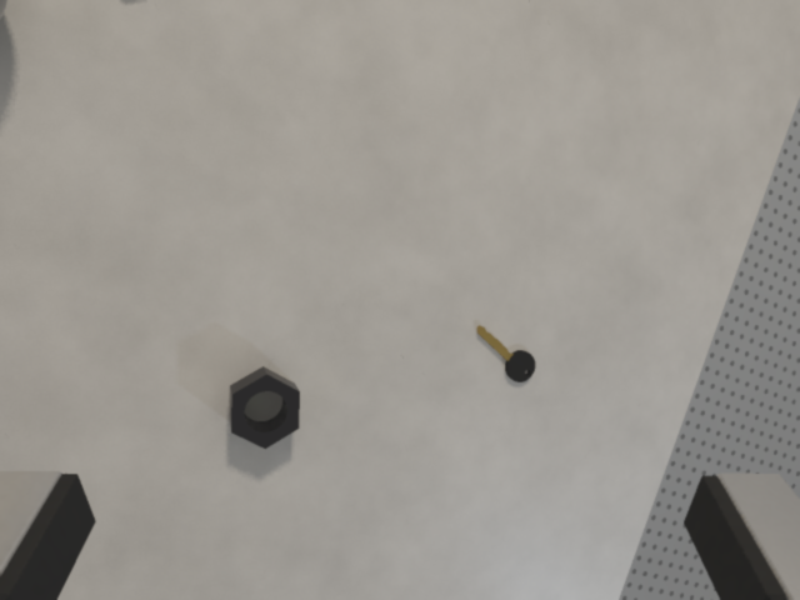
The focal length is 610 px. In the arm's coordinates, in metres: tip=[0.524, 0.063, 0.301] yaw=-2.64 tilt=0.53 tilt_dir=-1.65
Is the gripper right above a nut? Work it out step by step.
Nut: pixel (273, 425)
Spot straight below the gripper: (243, 290)
Gap right in the image ≈ 0.014 m
Gap up in the image ≈ -0.079 m
Image right, in the arm's axes = (cos(yaw), sin(yaw)) = (cos(-2.64), sin(-2.64)) = (-0.877, -0.481)
Image up, in the arm's axes = (-sin(yaw), cos(yaw)) = (0.481, -0.877)
Move = gap right × image right + gap up × image up = 0.014 × (-0.877, -0.481) + (-0.079) × (0.481, -0.877) = (-0.050, 0.063) m
New position = tip + move = (0.524, 0.063) + (-0.050, 0.063) = (0.474, 0.126) m
Length of the move = √((-0.050)² + 0.063²) = 0.080 m
Lined up (within 0.02 m)? 0.080 ≥ 0.02, so no
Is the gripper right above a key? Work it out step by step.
Key: pixel (513, 359)
Spot straight below the gripper: (243, 290)
Gap right in the image ≈ 0.177 m
Gap up in the image ≈ -0.051 m
Image right, in the arm's axes = (cos(yaw), sin(yaw)) = (cos(-2.64), sin(-2.64)) = (-0.877, -0.481)
Image up, in the arm's axes = (-sin(yaw), cos(yaw)) = (0.481, -0.877)
Move = gap right × image right + gap up × image up = 0.177 × (-0.877, -0.481) + (-0.051) × (0.481, -0.877) = (-0.180, -0.040) m
New position = tip + move = (0.524, 0.063) + (-0.180, -0.040) = (0.344, 0.023) m
Length of the move = √((-0.180)² + (-0.040)²) = 0.184 m
Lined up (within 0.02 m)? 0.184 ≥ 0.02, so no
